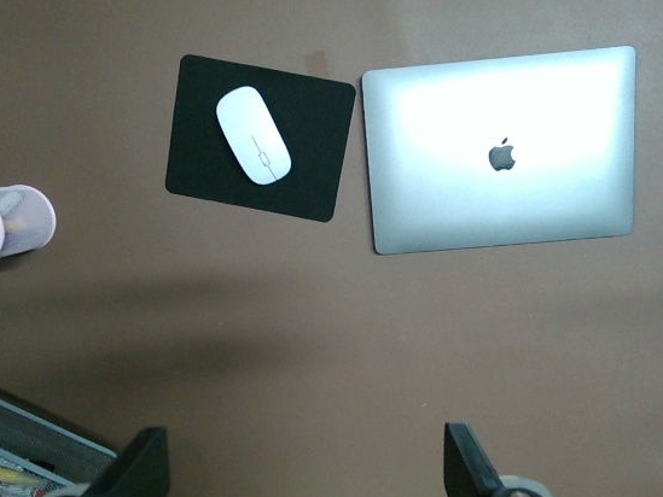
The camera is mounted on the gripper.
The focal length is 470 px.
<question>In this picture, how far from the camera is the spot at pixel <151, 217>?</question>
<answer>57.4 centimetres</answer>
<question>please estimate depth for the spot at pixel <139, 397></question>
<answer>61.0 centimetres</answer>
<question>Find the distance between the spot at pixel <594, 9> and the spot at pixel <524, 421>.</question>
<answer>49.2 centimetres</answer>
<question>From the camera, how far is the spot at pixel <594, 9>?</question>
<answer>51.0 centimetres</answer>
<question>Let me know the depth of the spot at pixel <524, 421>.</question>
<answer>58.6 centimetres</answer>
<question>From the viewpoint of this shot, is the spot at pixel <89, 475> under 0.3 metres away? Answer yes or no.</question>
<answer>No</answer>
